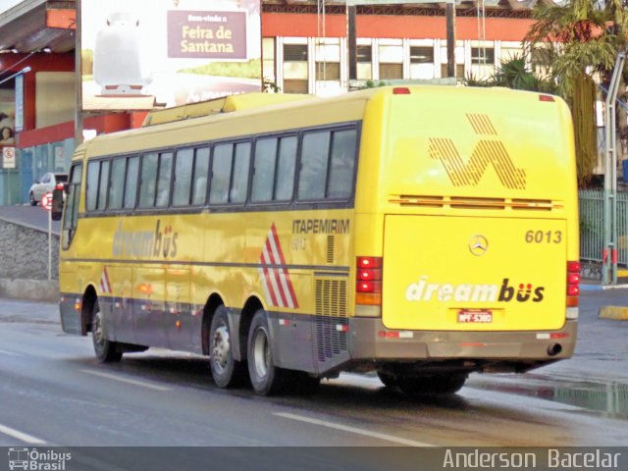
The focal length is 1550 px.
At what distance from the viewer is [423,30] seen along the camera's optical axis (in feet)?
228

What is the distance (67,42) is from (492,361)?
61.7m

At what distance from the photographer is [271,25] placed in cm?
6738

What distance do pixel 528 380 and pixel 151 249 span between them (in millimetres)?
5125

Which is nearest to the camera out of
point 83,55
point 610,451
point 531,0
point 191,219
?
point 610,451

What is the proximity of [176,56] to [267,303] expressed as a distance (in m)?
45.3

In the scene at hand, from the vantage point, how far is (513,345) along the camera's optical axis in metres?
15.2

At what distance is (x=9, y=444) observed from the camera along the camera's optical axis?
41.0 feet

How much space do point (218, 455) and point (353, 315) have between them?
10.8 ft

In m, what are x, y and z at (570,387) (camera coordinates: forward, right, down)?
(17.97, 2.98, 1.76)

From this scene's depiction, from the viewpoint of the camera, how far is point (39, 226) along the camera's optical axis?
179 feet

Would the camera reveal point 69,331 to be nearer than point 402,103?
No

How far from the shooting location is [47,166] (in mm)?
76812

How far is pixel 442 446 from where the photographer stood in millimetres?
12305

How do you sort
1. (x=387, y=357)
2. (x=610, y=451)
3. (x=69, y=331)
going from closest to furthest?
(x=610, y=451), (x=387, y=357), (x=69, y=331)

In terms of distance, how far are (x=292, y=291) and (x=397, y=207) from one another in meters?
1.87

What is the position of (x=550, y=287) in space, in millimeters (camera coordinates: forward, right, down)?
(15477, 2370, 515)

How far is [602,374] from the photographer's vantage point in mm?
19641

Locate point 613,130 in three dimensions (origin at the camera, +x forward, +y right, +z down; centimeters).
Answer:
(3353, 649, -229)

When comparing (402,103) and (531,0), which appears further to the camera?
(531,0)

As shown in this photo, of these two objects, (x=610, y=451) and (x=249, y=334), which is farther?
(x=249, y=334)

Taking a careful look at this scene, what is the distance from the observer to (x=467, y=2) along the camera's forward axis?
70062 mm

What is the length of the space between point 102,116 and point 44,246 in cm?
1549
